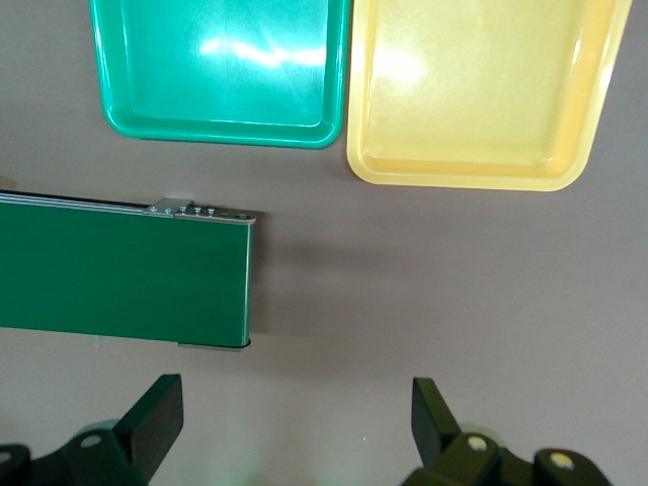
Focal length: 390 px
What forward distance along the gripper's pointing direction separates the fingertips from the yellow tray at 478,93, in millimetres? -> Something like 283 millimetres.
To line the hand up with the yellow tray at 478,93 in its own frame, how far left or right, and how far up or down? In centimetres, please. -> To line the gripper up with the yellow tray at 478,93 in its own frame, it should move 18 centimetres to the right and 19 centimetres up.
